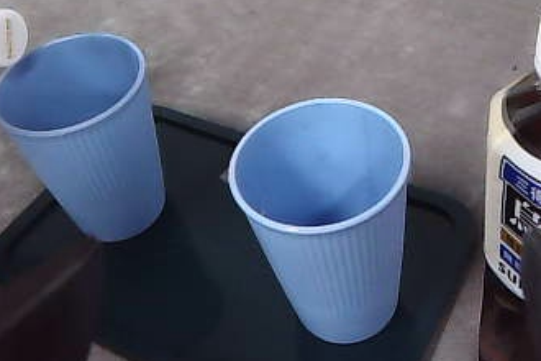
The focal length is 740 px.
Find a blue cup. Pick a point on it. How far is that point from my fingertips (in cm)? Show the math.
Where the fingertips would meet: pixel (317, 257), depth: about 12.3 cm
Blue cup: pixel (74, 107), depth: about 44.3 cm
Ahead = object depth - fingertip depth = 44.3 - 12.3 = 32.0 cm
Right of the fingertips: about -14.3 cm
Down from the fingertips: about -1.3 cm
Distance = sqrt(ahead^2 + right^2 + down^2) = sqrt(32.0^2 + (-14.3)^2 + (-1.3)^2) = 35.1 cm
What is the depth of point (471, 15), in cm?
58.0
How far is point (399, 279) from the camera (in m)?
0.372
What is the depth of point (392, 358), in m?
0.369
